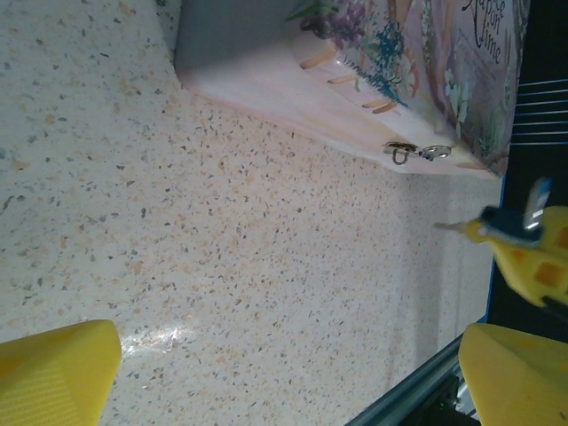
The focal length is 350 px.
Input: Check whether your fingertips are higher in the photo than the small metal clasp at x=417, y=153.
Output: No.
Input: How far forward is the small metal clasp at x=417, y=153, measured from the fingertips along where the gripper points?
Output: Roughly 12.0cm ahead of the tips.
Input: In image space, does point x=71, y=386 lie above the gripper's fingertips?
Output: No.
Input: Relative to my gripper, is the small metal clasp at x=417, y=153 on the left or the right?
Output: The answer is right.
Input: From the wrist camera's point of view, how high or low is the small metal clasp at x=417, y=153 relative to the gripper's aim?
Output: 1.5cm up in the wrist view.
